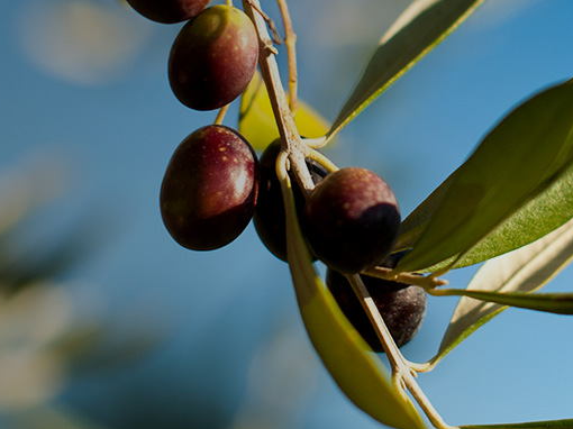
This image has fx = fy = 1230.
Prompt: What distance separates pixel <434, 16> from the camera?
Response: around 20.8 cm

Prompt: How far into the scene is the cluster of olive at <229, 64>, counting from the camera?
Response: around 18.9 cm

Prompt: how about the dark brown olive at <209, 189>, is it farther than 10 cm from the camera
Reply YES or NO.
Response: YES

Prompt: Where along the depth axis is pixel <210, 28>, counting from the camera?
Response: around 19.0 cm

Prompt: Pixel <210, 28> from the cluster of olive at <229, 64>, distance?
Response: around 0.7 cm

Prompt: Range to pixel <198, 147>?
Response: around 19.0 cm

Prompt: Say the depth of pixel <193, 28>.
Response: around 19.3 cm

